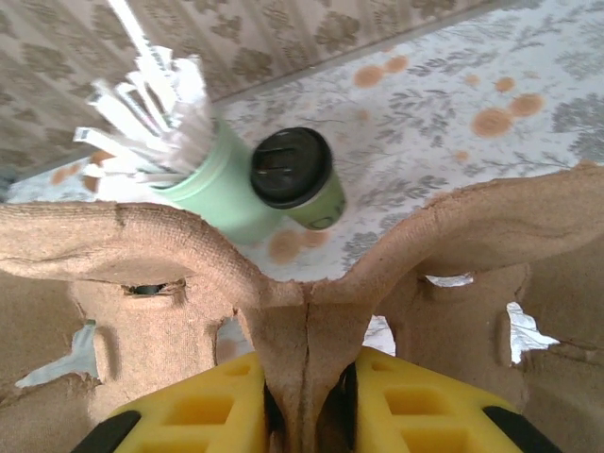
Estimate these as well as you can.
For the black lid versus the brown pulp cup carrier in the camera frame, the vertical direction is up.
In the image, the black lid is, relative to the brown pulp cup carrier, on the left.
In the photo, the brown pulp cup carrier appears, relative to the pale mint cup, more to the right.
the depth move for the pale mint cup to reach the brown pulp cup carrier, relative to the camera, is closer
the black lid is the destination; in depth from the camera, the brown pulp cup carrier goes farther
